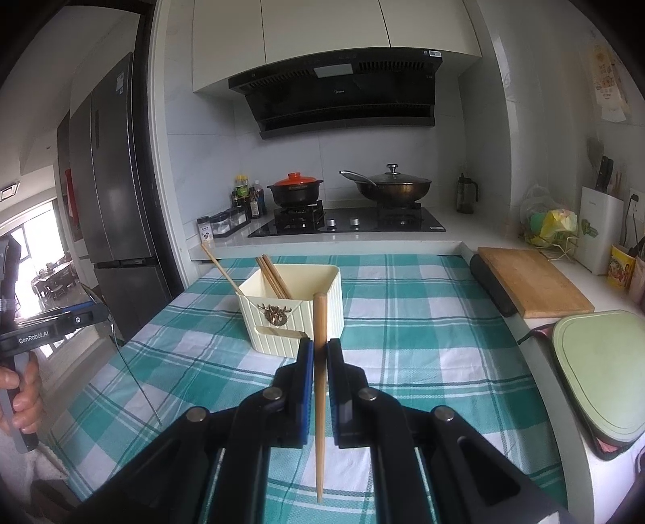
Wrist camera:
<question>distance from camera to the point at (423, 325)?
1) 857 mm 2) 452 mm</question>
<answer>2)</answer>
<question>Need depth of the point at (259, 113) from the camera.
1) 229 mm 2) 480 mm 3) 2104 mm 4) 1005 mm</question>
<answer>4)</answer>
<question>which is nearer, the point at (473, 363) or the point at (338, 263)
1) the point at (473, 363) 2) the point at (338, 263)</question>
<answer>1)</answer>
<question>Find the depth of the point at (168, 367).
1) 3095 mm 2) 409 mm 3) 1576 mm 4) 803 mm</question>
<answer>2)</answer>
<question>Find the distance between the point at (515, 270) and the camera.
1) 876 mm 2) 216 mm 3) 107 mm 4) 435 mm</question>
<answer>4)</answer>
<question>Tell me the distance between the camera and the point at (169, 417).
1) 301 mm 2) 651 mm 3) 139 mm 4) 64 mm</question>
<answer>1)</answer>
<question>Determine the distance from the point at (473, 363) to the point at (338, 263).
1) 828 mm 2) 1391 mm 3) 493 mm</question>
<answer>3)</answer>
